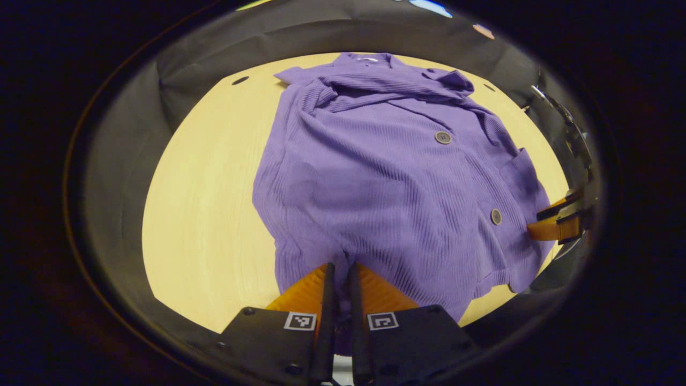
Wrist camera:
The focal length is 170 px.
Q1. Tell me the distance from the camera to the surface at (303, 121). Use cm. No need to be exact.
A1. approximately 19 cm

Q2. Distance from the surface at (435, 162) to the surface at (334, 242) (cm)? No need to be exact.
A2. approximately 15 cm

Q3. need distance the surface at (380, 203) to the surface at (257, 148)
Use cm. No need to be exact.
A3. approximately 17 cm

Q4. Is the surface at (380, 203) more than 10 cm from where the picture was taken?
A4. yes

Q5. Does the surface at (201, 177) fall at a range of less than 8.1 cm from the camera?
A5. no

